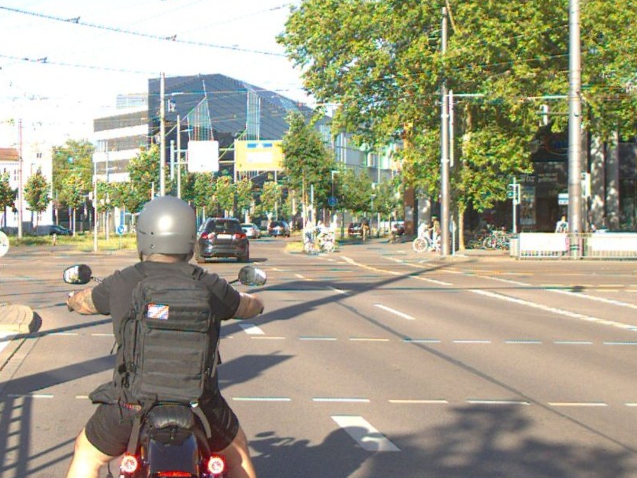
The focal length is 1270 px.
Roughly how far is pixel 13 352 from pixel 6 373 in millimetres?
1819

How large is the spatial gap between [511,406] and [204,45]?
20593 millimetres

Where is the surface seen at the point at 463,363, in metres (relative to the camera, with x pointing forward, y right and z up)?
(14.45, 1.58, -1.31)

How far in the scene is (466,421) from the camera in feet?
32.9

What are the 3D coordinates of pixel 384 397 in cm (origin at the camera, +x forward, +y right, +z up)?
(1143, 57, -133)

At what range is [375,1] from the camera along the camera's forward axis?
2454 inches

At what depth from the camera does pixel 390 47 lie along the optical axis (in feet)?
206

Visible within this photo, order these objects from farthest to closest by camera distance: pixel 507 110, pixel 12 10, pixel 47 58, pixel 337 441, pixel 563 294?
pixel 507 110 → pixel 47 58 → pixel 563 294 → pixel 12 10 → pixel 337 441

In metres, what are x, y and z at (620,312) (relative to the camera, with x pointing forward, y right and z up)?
(23.06, 5.20, -1.22)

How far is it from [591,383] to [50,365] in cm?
544

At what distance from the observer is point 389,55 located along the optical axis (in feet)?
207

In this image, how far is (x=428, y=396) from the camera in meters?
11.5

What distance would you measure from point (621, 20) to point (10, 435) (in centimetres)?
6025

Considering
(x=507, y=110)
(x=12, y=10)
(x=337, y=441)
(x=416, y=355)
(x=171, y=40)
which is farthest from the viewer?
(x=507, y=110)

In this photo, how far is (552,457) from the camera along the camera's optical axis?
8762mm

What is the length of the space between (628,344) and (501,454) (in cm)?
900

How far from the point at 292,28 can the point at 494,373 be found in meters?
53.3

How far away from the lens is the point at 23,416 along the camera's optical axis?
972 centimetres

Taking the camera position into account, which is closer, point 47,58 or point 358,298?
point 358,298

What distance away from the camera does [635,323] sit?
813 inches

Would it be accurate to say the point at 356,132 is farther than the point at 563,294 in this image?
Yes

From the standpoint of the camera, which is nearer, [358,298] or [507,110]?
[358,298]

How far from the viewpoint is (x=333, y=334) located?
58.3 feet
